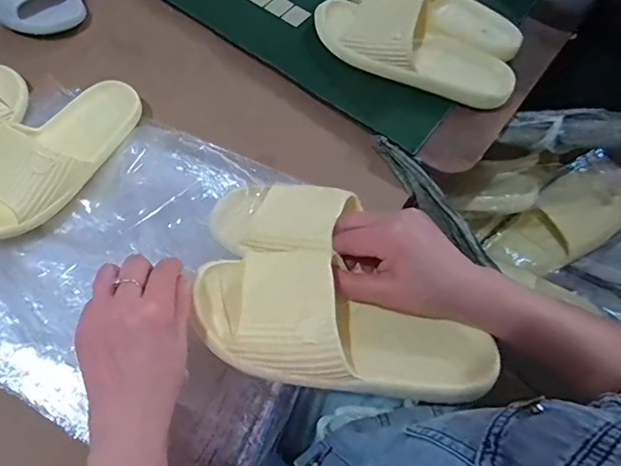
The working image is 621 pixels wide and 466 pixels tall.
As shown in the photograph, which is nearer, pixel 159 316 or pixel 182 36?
pixel 159 316

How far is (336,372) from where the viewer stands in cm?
36.5

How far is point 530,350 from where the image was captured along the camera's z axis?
410 millimetres

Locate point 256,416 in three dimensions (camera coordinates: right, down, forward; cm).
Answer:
(-5.4, 17.1, 43.7)

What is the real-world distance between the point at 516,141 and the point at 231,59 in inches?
15.91

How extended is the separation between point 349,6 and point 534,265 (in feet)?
1.586

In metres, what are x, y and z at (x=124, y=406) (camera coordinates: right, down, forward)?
(-0.117, 0.109, 0.277)

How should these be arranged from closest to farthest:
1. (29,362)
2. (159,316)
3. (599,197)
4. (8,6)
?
(159,316), (29,362), (8,6), (599,197)

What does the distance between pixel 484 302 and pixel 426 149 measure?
0.245 m

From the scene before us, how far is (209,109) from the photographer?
0.612m

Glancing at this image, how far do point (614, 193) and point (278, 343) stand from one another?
23.50 inches

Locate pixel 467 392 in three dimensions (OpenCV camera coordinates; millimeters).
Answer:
(112, 118, 379)

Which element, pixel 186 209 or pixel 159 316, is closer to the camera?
pixel 159 316

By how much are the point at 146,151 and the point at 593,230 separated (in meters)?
0.649

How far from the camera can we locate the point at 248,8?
0.651 m

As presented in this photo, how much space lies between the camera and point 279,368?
1.188 feet

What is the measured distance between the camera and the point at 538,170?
2.427 ft

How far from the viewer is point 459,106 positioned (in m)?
0.633

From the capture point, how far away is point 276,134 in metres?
0.604

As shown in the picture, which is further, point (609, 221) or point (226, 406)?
point (609, 221)

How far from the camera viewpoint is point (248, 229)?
44.2 centimetres

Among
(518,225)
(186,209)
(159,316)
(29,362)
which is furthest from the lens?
(518,225)
